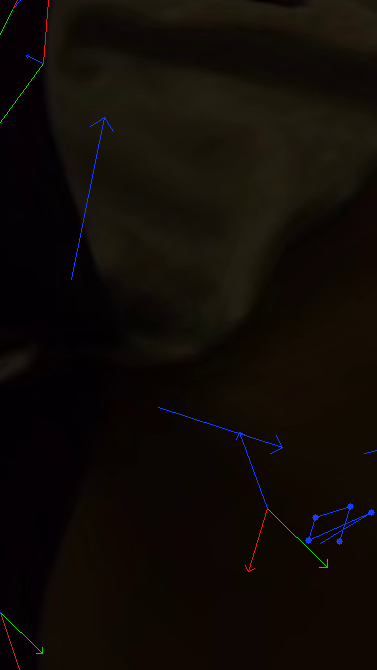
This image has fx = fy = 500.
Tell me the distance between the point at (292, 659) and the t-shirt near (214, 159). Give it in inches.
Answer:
~5.2 inches
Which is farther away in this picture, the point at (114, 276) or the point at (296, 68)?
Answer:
It would be the point at (296, 68).
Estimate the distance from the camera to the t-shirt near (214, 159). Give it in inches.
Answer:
That's 4.6 inches.
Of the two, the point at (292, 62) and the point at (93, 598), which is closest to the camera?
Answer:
The closer one is the point at (93, 598).
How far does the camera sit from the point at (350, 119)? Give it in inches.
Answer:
It's 5.0 inches away.
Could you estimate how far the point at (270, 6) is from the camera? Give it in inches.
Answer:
I'd estimate 4.9 inches.
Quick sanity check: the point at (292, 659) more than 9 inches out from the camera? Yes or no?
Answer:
no
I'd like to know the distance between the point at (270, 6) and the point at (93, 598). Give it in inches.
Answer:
They're about 6.7 inches apart.
